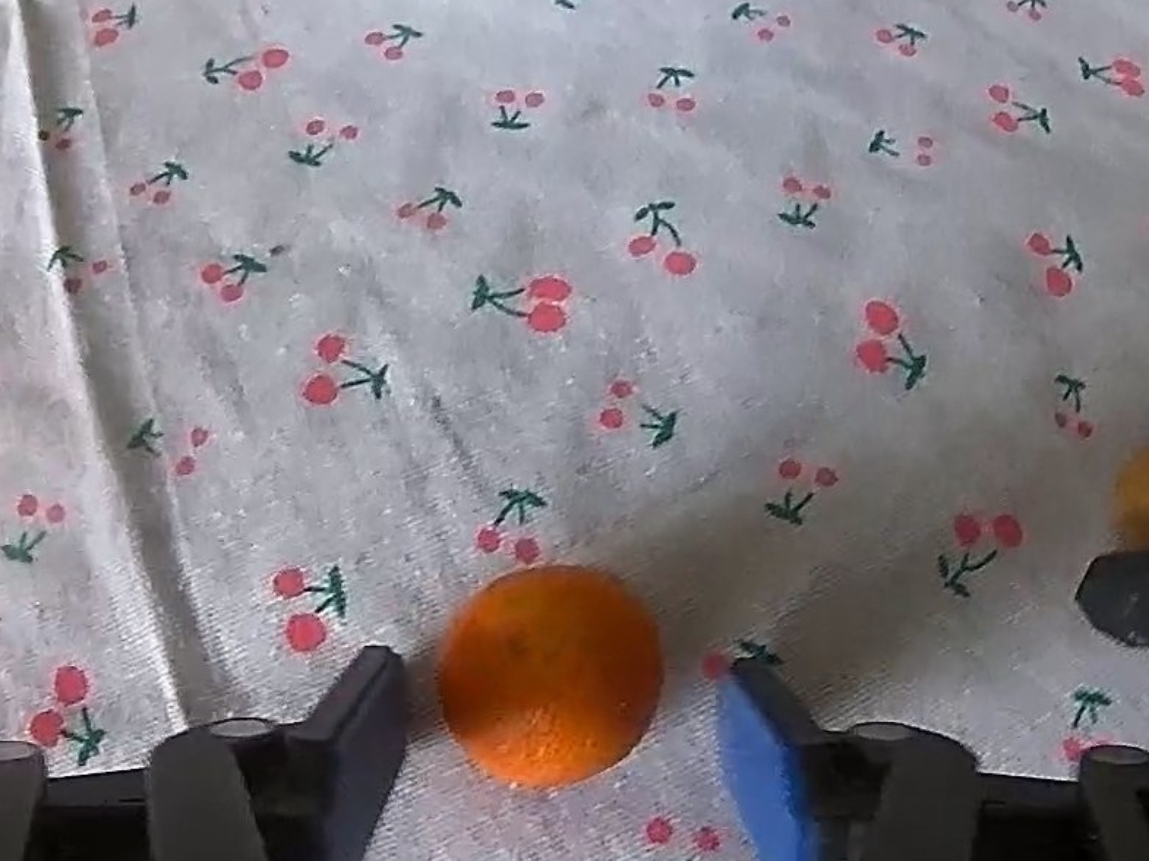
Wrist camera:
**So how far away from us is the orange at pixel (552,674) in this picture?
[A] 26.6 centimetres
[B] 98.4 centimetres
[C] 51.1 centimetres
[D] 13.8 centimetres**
[D] 13.8 centimetres

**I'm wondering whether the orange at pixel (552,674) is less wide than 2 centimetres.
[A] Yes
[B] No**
[B] No

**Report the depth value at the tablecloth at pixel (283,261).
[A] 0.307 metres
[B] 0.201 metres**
[B] 0.201 metres

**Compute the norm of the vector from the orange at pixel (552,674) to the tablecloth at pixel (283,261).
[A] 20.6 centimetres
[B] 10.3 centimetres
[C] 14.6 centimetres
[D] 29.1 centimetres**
[B] 10.3 centimetres

